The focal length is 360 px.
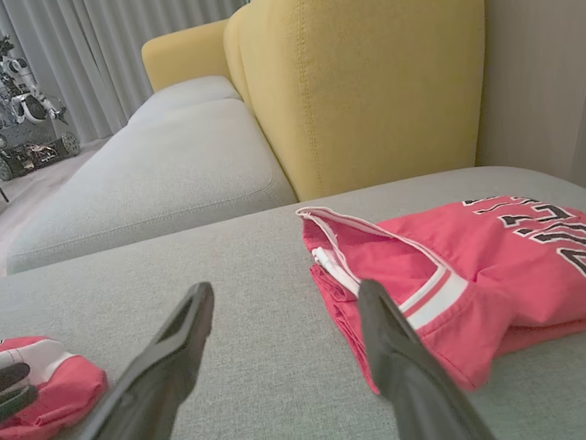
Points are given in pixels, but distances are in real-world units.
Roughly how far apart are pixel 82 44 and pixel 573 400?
4086 mm

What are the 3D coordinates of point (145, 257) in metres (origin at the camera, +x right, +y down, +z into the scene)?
(-0.173, 0.044, 0.412)

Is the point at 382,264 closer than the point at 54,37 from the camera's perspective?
Yes

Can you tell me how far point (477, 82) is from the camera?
589 millimetres

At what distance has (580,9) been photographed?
17.32 inches

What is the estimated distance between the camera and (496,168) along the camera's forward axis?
19.93 inches

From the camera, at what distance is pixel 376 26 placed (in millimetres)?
523

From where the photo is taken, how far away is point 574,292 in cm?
21.2

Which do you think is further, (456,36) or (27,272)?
(456,36)

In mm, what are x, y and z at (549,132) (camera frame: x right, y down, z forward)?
(353, -119, 516)

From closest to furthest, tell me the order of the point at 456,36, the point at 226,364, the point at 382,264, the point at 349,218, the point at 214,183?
the point at 226,364 < the point at 382,264 < the point at 349,218 < the point at 456,36 < the point at 214,183

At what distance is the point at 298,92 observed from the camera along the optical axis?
1.887 ft

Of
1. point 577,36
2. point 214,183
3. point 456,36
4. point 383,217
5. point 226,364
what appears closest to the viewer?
point 226,364

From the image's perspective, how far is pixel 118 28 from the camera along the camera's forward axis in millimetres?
3324

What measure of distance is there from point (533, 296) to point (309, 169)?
1.501ft

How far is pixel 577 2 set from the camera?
44.2cm

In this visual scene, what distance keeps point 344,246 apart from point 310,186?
351 mm

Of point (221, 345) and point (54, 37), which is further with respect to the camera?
point (54, 37)

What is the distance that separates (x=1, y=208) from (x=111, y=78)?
1807mm

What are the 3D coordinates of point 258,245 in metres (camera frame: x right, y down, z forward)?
(-0.038, 0.028, 0.382)

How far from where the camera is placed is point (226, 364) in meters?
0.242

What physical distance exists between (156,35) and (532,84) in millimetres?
3608

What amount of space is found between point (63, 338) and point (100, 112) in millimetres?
3823
